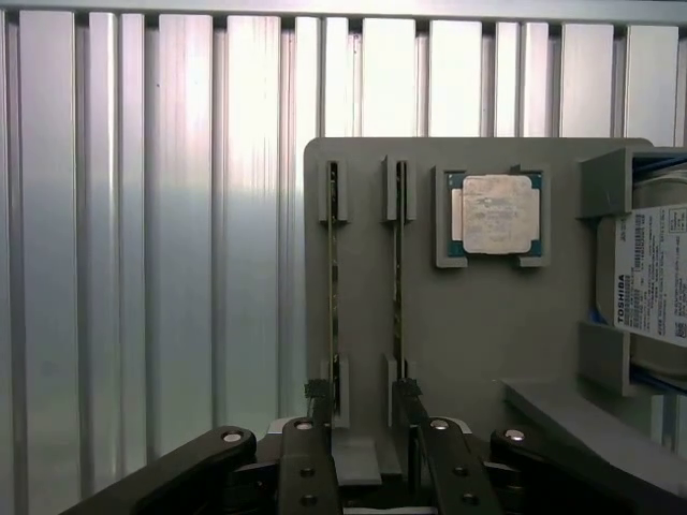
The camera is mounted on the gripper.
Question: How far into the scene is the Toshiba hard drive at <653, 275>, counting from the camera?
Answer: The Toshiba hard drive at <653, 275> lies at roughly 20 cm from the camera.

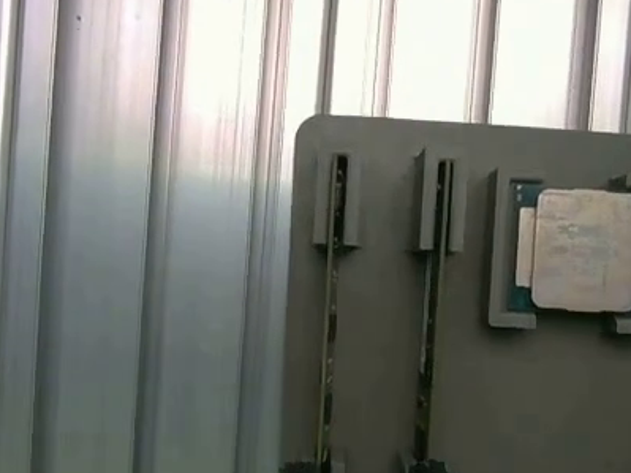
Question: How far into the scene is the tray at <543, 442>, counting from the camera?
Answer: The tray at <543, 442> lies at roughly 23 cm from the camera.

